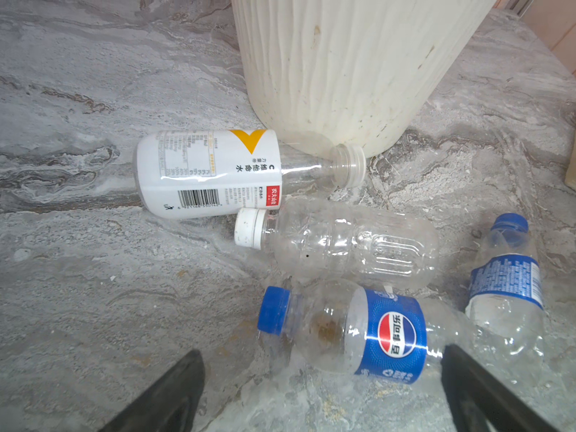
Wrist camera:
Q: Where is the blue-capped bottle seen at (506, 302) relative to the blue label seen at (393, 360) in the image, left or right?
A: right
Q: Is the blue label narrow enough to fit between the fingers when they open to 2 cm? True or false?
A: false
